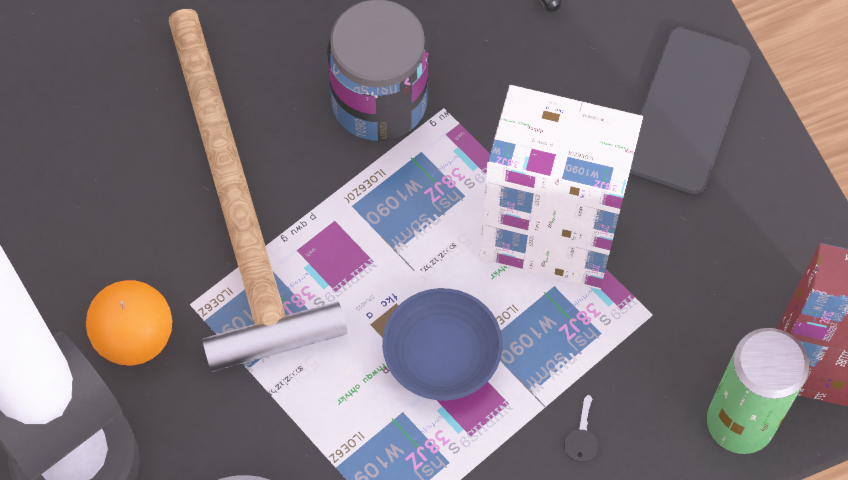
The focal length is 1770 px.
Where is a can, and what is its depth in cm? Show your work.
Location: (757, 390)
Edge pixels: (724, 375), (789, 407)
Size in the image = sqrt((789 - 724)^2 + (407 - 375)^2) = 72 px
Physical size: about 5.0 cm
Distance from the camera = focal length * physical size / size in the image = 1770 * 5.0 / 72 = 122.9 cm
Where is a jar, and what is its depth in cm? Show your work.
Location: (378, 70)
Edge pixels: (329, 70), (427, 70)
Size in the image = 427 - 329 = 98 px
Physical size: about 7.8 cm
Distance from the camera = focal length * physical size / size in the image = 1770 * 7.8 / 98 = 140.9 cm
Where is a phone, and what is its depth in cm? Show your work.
Location: (688, 110)
Edge pixels: (645, 97), (726, 125)
Size in the image = sqrt((726 - 645)^2 + (125 - 97)^2) = 86 px
Physical size: about 7.0 cm
Distance from the camera = focal length * physical size / size in the image = 1770 * 7.0 / 86 = 144.1 cm
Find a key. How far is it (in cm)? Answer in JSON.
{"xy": [582, 438], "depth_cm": 135.5}
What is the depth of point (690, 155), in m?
1.454
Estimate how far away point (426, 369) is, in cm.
137.7
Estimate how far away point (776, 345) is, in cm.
124.9
